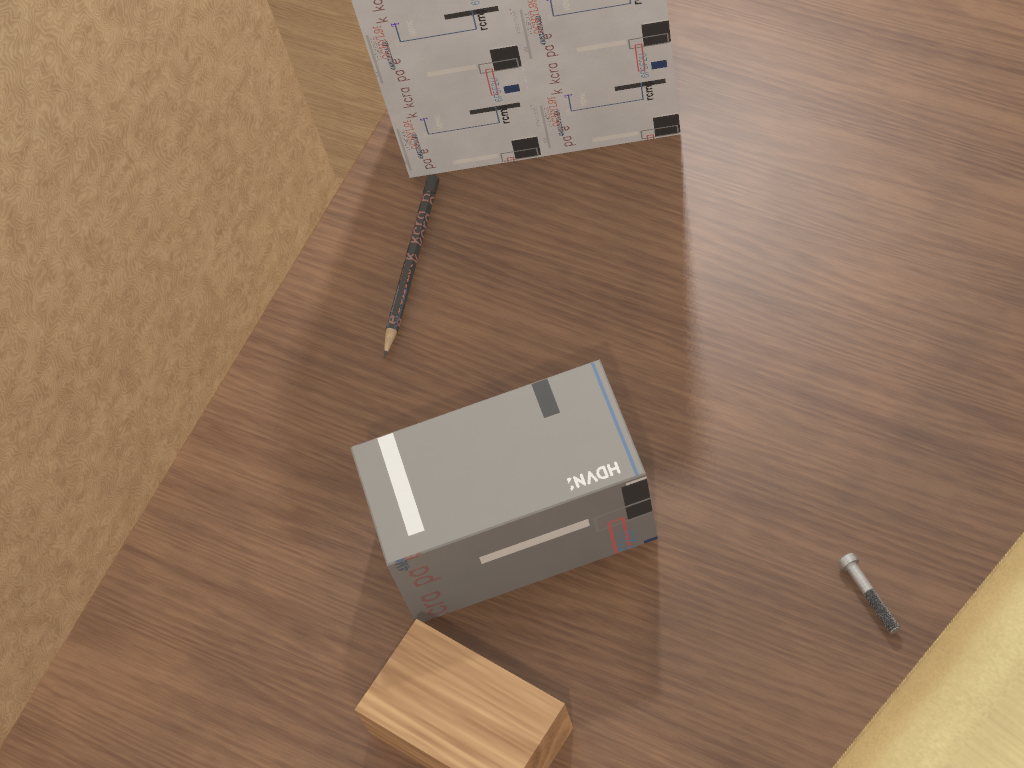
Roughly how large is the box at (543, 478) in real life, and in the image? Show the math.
Real size ≈ 12.8 cm
Opposite edges: (378, 537), (634, 447)
Size in pixels = √((634 − 378)² + (537 − 447)²) = 271 px
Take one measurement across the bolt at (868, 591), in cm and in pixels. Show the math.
Real size ≈ 4.4 cm
Opposite edges: (844, 555), (895, 632)
Size in pixels = √((895 − 844)² + (632 − 555)²) = 92 px
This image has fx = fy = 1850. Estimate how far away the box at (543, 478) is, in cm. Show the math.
Depth = focal length × real size / size in pixels = 1850 × 12.8 / 271 = 87.4 cm
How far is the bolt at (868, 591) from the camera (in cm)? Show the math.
Depth = focal length × real size / size in pixels = 1850 × 4.4 / 92 = 88.5 cm
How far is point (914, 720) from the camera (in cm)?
39.8
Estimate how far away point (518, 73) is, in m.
0.987
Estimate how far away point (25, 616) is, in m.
1.466
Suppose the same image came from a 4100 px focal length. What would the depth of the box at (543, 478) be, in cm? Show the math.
Depth = focal length × real size / size in pixels = 4100 × 12.8 / 271 = 193.7 cm
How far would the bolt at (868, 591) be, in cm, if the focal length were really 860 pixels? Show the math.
Depth = focal length × real size / size in pixels = 860 × 4.4 / 92 = 41.1 cm
